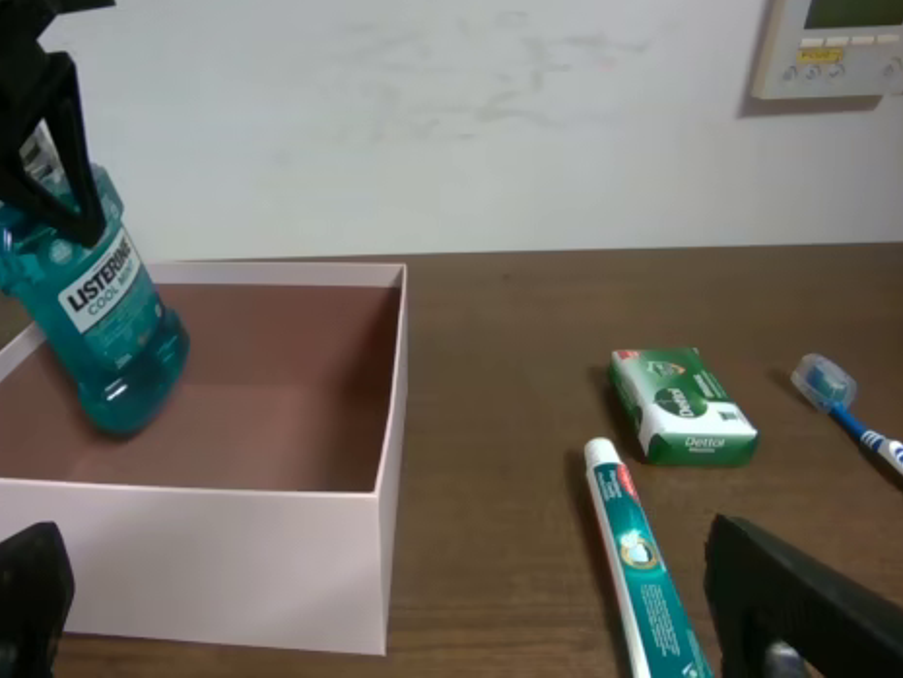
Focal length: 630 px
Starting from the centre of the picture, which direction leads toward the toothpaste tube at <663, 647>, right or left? Right
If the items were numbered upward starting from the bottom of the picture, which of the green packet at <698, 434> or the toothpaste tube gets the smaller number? The toothpaste tube
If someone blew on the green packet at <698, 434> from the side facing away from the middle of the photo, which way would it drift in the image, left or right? Left
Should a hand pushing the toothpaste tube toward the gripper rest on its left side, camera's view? No
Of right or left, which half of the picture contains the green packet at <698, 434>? Right
